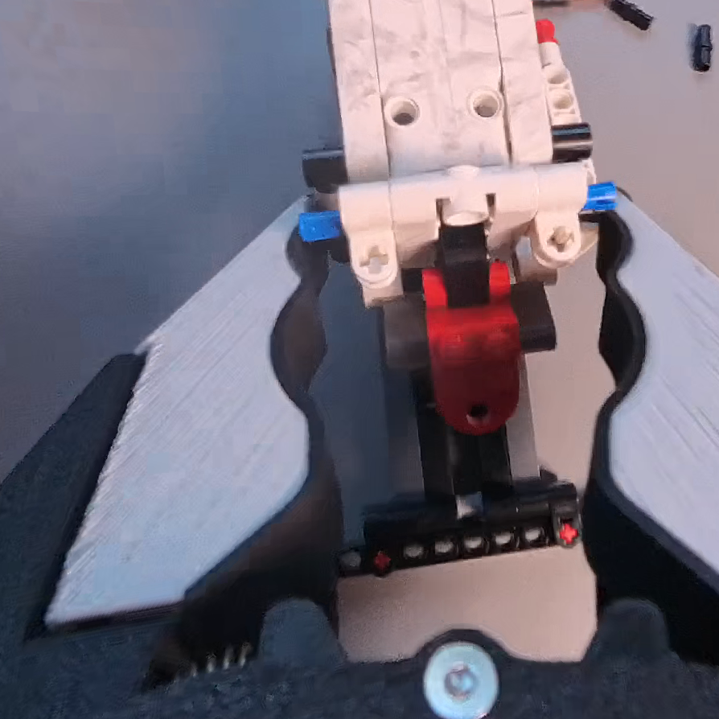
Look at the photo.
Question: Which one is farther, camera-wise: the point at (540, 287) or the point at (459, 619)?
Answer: the point at (459, 619)

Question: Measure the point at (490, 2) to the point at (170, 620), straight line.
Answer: 4.5 inches

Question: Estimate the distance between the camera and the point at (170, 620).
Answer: 2.7 inches

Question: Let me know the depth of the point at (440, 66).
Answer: 4.6 inches

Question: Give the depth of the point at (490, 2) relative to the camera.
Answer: 4.6 inches

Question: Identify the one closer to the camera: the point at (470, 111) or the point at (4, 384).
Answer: the point at (470, 111)

